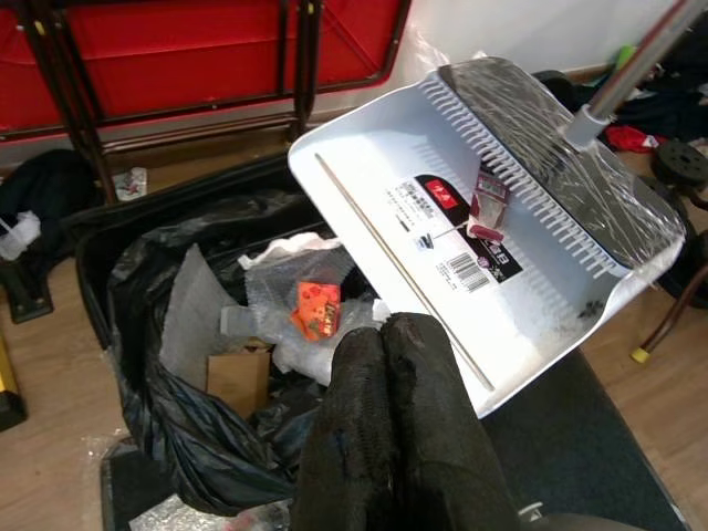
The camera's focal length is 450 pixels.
Query: In this picture, how far from the camera is the surface at 669,516 (metres)?
Result: Approx. 0.81m.
Query: Give me the range from the camera to the surface at 352,52. Measure in metres.
Result: Approx. 0.89m.
Query: camera to the surface at 378,346 distance pls
Measure in metres.
Result: Approx. 0.09m.
Query: For this image, determine the depth of the surface at 526,117. Measure in metres.
Result: Approx. 0.39m.
